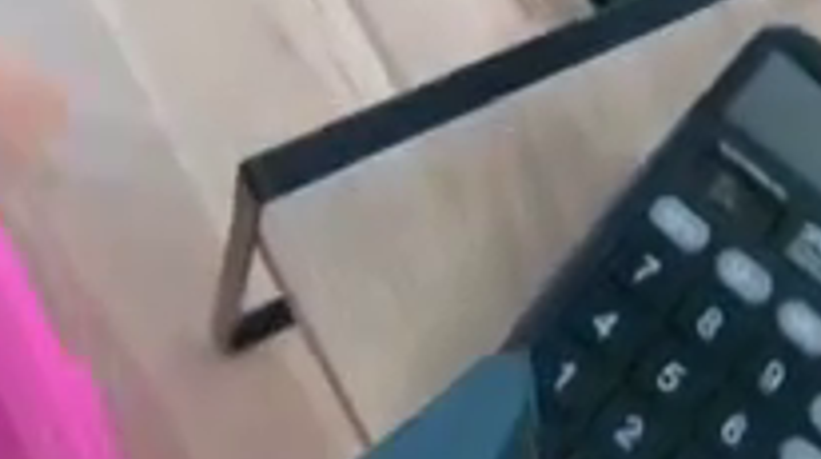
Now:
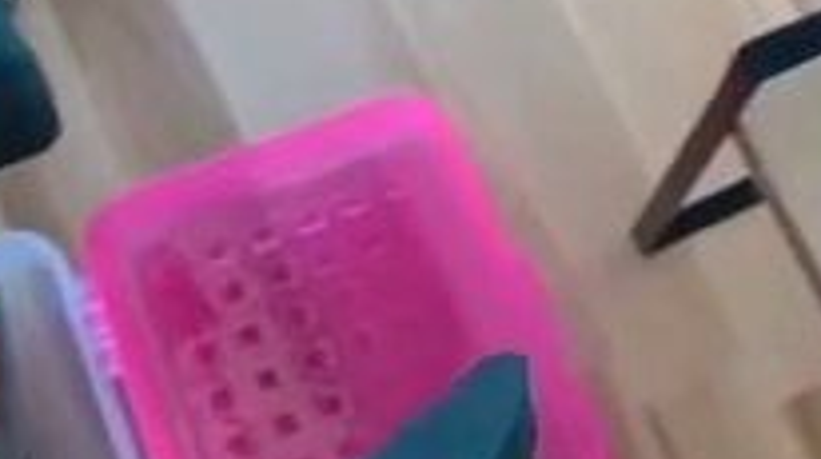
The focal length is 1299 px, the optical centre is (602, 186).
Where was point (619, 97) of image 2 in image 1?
[205, 185]
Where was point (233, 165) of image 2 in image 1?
out of view
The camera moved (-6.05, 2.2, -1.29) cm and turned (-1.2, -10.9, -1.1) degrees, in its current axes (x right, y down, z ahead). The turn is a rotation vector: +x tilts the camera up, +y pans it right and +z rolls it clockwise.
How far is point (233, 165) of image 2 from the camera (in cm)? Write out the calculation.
Same point in image 1: out of view, so can't triangulate
Depth ≈ 45.3 cm
